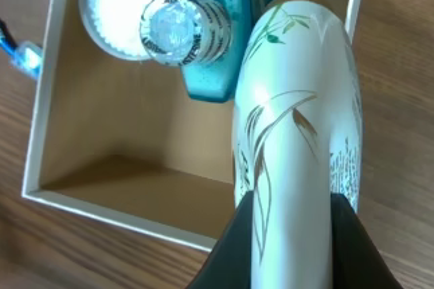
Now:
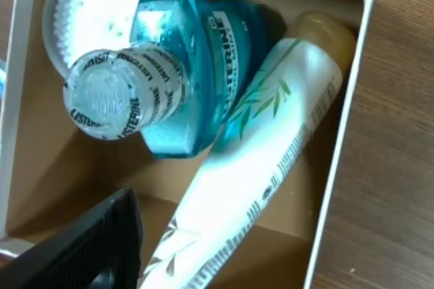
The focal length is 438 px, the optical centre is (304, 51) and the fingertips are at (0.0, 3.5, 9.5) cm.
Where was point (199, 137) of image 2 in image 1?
[231, 84]
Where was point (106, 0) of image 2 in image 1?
out of view
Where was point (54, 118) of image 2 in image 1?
[82, 89]
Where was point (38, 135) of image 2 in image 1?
[68, 102]
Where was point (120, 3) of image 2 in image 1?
out of view
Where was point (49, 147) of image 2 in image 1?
[77, 116]
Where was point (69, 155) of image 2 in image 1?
[93, 125]
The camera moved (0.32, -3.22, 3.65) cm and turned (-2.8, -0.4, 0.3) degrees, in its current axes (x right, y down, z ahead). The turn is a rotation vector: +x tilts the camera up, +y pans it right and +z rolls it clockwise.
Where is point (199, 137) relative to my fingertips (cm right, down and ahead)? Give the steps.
Match in image 1: (231, 84)
Lens distortion: small
Without the rotation = (231, 84) rotated by (2.8, 0.4, -0.3) degrees = (234, 63)
Shift in y = 63 - 137 = -74 px
Pixels from centre = 63 - 51 = 12 px
Depth = (focal length × move down - pixels from centre × move ahead) / shift = (438 × (-3.22) - 12 × 3.65) / (-74) = (-1410.36 - 43.8) / (-74) = -1454.16 / (-74) = 19.7 cm
Right of the camera = (x - centre x) × depth / focal length = (199 - 304) × 19.7 / 438 = -4.7 cm
Down from the camera = (y - centre y) × depth / focal length = (137 - 51) × 19.7 / 438 = 3.9 cm
Offset = (right, down, depth) - fingertips = (-4.7, 3.9, 19.7) - (0.0, 3.5, 9.5) = (-4.7, 0.4, 10.2) cm
Would the fingertips close on that exact spot? no
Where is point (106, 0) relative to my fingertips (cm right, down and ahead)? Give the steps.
Match in image 1: out of view, so can't triangulate
Estimated depth ≈ 24.5 cm
Right of the camera = (x - centre x) × depth / focal length = (106 - 304) × 24.5 / 438 = -11.1 cm
Down from the camera = (y - centre y) × depth / focal length = (0 - 51) × 24.5 / 438 = -2.9 cm
Offset = (right, down, depth) - fingertips = (-11.1, -2.9, 24.5) - (0.0, 3.5, 9.5) = (-11.1, -6.4, 15.0) cm
Would the fingertips close on that exact spot? no
